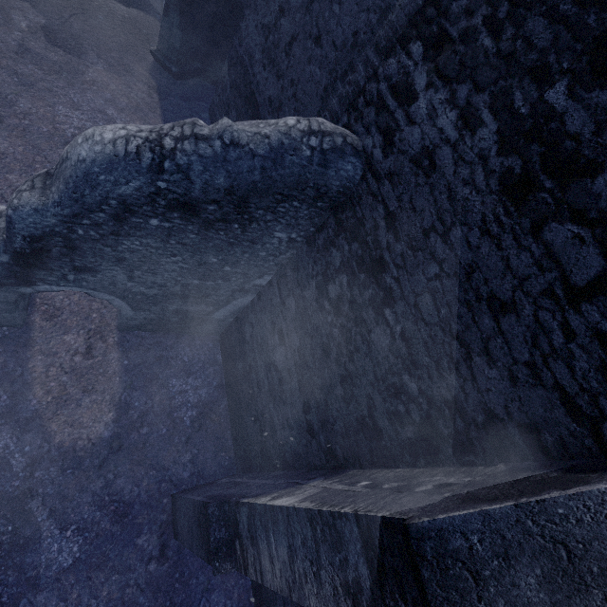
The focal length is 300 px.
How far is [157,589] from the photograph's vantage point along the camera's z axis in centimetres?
433

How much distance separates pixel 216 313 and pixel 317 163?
3.44m

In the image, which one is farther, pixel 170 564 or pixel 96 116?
pixel 96 116

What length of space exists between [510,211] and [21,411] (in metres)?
6.30

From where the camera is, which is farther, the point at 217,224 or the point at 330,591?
the point at 217,224

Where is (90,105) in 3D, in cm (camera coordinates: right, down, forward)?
(-508, -472, 724)

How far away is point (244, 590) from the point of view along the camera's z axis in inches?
191

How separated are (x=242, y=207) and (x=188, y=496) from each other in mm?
3867

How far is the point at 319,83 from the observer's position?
498cm

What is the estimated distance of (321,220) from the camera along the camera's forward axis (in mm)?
3676

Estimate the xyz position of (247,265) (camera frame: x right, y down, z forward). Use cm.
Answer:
(-79, -54, 425)

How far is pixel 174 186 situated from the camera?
2.88 metres

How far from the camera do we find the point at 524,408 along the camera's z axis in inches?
77.3

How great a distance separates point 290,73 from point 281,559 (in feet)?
23.3

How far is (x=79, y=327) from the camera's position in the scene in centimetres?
518

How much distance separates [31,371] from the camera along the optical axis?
4605 millimetres

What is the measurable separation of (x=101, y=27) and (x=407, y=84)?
10535mm

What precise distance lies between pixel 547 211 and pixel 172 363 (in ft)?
19.1

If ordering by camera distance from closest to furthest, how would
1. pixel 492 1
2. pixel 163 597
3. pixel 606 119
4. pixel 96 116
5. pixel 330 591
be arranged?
pixel 606 119 < pixel 330 591 < pixel 492 1 < pixel 163 597 < pixel 96 116

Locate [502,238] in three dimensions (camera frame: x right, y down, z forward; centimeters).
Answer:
(137, -45, 210)

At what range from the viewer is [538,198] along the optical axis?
76.2 inches

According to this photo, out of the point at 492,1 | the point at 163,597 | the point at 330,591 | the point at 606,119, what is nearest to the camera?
the point at 606,119

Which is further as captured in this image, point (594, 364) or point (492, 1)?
point (492, 1)
